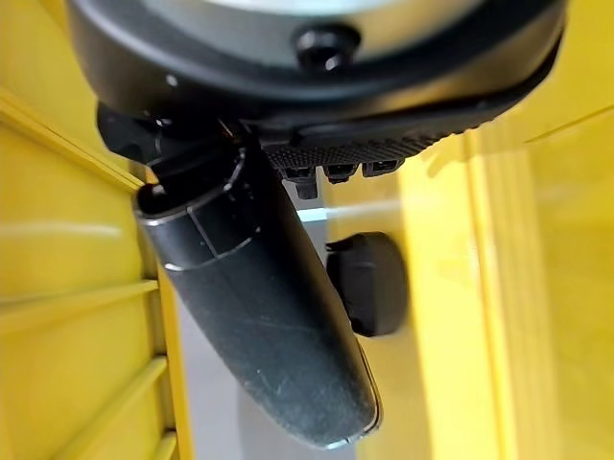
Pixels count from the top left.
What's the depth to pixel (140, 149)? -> 0.060 meters, roughly.
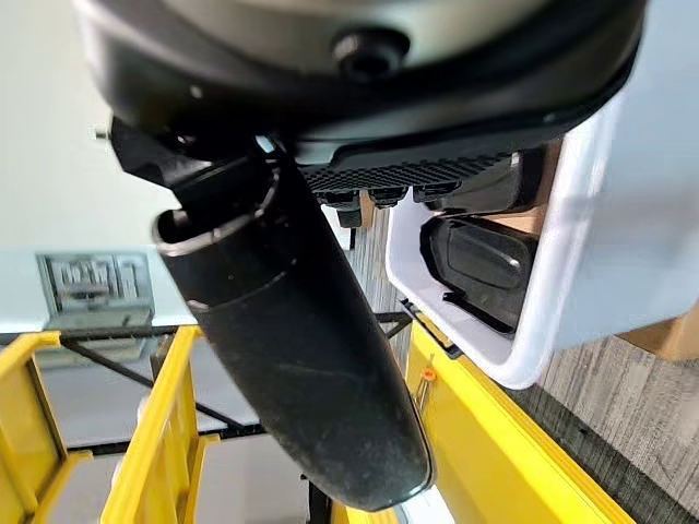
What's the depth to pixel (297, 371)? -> 0.062 meters, roughly.
